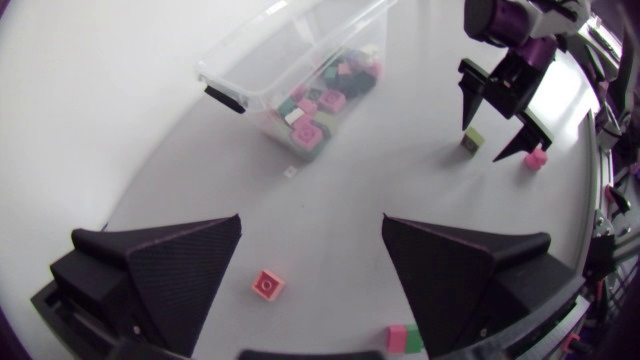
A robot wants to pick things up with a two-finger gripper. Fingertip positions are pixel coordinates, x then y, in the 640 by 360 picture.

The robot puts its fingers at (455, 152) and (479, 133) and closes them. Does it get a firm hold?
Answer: Yes

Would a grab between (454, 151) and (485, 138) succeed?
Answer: Yes

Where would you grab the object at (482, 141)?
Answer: [[465, 161], [485, 139]]

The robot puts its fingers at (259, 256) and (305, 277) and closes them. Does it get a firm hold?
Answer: No

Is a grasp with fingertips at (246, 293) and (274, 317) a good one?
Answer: No

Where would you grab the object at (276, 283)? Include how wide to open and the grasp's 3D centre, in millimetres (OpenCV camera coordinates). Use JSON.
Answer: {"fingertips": [[257, 298], [285, 268]], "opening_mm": 62, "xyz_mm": [-54, 166, 275]}

